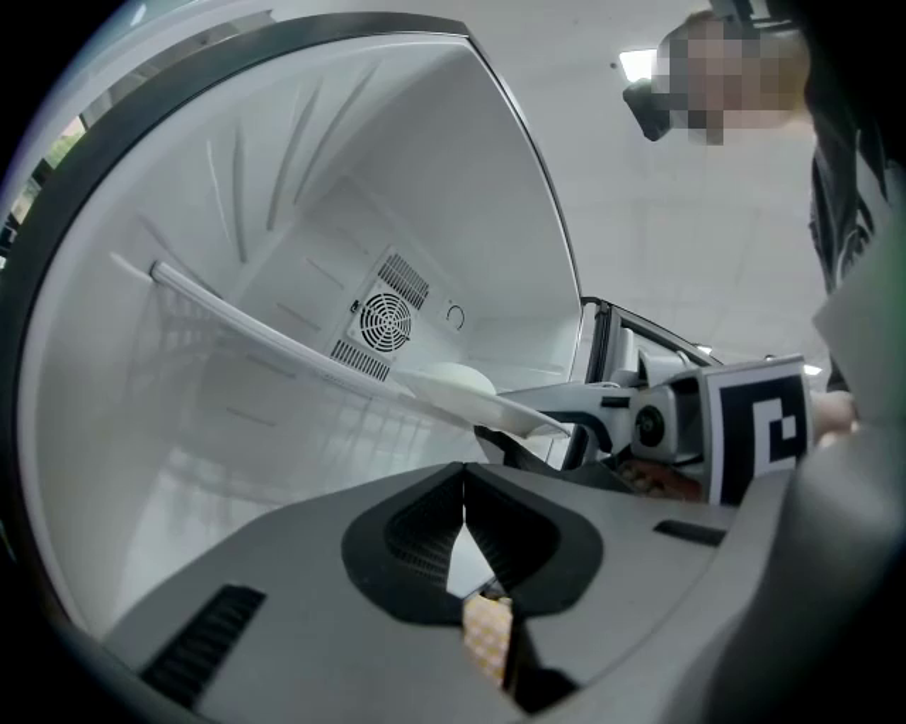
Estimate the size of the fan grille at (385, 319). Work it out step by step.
Actual size ≈ 8.3 cm
Edge pixels: (385, 293), (385, 352)
Size in pixels = 352 - 293 = 59 px
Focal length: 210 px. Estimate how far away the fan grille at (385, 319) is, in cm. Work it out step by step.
Depth = focal length · actual size / size in pixels = 210 · 8.3 / 59 = 29.5 cm
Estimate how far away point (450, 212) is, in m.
0.234
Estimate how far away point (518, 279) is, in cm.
30.5
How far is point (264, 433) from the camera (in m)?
0.183
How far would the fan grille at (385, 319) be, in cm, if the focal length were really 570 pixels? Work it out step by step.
Depth = focal length · actual size / size in pixels = 570 · 8.3 / 59 = 80.2 cm
